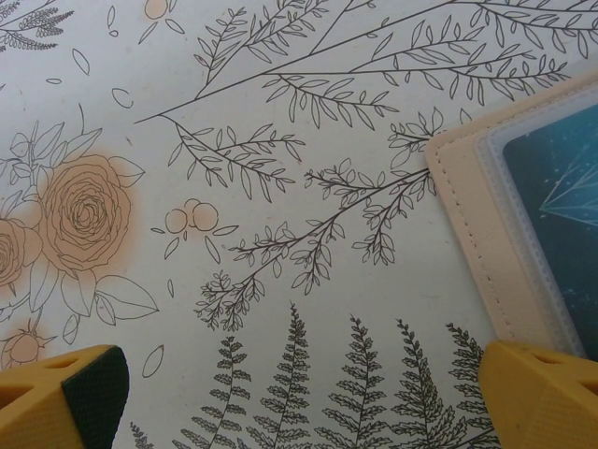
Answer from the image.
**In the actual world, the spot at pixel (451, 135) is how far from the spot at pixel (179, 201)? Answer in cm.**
9 cm

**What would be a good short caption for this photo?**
Gripper above a botanical-print surface

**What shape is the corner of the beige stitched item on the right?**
The corner is rounded.

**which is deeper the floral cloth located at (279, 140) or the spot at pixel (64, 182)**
The spot at pixel (64, 182)

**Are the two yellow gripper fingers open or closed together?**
Open, spread apart

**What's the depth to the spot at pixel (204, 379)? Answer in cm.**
11 cm

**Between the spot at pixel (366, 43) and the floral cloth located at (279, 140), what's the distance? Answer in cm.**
4 cm

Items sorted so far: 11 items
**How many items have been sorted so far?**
11 items

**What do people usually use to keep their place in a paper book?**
A bookmark

